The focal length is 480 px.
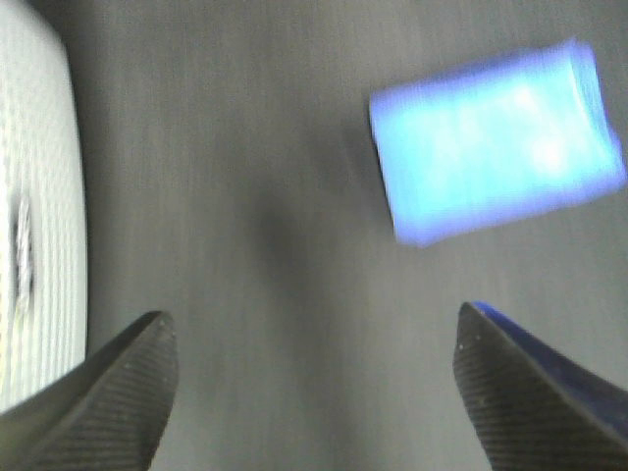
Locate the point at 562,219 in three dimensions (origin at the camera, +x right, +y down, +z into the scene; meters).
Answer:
(0.200, 0.004, 0.390)

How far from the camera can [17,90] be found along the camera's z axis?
25.7 centimetres

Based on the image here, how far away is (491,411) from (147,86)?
0.34 meters

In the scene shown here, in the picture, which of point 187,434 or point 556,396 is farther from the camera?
point 187,434

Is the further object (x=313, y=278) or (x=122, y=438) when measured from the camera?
(x=313, y=278)

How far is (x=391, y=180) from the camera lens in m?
0.38

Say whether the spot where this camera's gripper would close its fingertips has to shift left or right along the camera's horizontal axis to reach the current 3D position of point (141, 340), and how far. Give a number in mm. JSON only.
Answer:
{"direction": "left", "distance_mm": 35}

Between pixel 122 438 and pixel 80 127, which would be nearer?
pixel 122 438

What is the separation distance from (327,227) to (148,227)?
136 mm

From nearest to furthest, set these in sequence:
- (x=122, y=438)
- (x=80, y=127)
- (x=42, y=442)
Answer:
(x=42, y=442) < (x=122, y=438) < (x=80, y=127)

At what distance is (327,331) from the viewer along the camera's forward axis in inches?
14.85

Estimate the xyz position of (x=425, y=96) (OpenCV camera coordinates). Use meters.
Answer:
(0.089, -0.093, 0.384)

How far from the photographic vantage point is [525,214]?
388 millimetres

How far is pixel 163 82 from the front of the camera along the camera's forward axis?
0.37 meters

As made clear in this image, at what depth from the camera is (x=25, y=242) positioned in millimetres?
260

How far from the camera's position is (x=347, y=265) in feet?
1.24

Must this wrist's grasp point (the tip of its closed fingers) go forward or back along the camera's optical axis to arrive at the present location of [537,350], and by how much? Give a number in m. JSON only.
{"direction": "back", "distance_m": 0.028}

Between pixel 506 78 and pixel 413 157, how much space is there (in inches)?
3.87

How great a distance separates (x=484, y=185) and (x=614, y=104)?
0.412 ft

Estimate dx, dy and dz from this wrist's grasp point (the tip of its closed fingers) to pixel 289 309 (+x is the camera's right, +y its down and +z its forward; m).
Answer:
(-0.017, 0.042, 0.255)

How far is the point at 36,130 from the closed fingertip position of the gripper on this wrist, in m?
0.23

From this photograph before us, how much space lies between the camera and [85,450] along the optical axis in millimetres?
75

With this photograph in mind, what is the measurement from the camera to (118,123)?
370 mm

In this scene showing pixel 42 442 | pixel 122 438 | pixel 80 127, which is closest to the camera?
pixel 42 442

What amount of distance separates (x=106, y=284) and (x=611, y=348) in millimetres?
400

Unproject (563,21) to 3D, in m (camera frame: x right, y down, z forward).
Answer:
(0.202, -0.155, 0.392)

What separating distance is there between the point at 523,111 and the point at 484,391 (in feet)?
1.10
